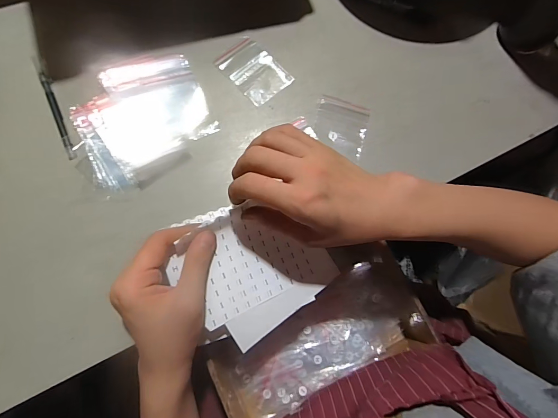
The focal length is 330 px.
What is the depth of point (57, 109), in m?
0.380
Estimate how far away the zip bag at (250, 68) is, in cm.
40.6
